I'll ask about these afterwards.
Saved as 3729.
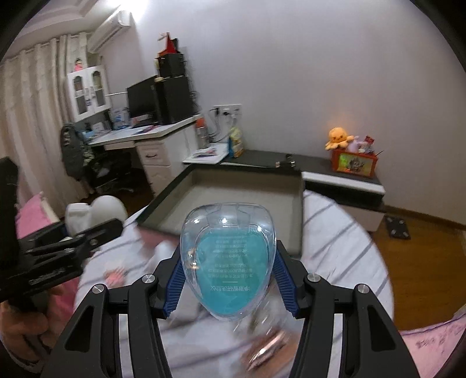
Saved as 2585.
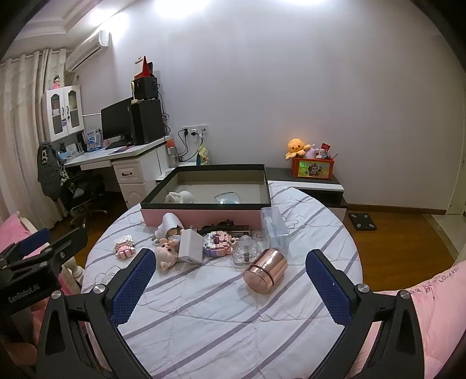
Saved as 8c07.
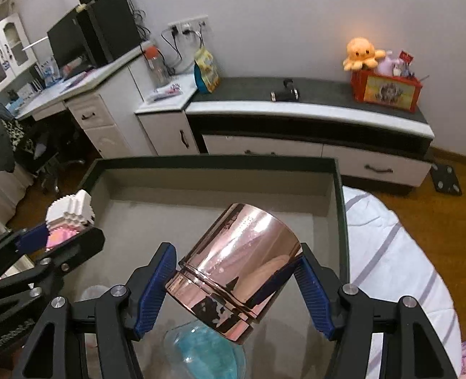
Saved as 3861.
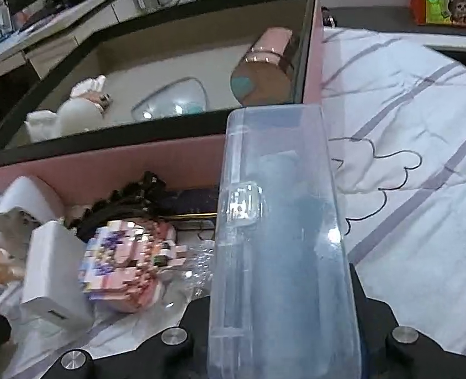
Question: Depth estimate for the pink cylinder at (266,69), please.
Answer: 8.1 inches

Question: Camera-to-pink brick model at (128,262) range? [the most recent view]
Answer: 6.4 inches

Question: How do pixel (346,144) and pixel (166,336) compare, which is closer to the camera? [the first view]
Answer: pixel (166,336)

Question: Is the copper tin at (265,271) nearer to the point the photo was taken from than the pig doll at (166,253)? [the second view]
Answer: yep

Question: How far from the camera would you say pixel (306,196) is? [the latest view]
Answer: 3.4 inches

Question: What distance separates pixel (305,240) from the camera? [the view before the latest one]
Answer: 7.7 inches

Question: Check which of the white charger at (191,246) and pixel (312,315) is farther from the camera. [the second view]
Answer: the white charger at (191,246)

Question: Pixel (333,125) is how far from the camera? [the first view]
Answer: 42.6 inches

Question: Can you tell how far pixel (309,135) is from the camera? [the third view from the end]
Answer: 52.6 inches

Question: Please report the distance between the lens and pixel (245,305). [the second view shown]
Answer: 8.4 inches

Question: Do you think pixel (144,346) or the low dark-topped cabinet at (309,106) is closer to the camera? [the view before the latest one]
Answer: pixel (144,346)

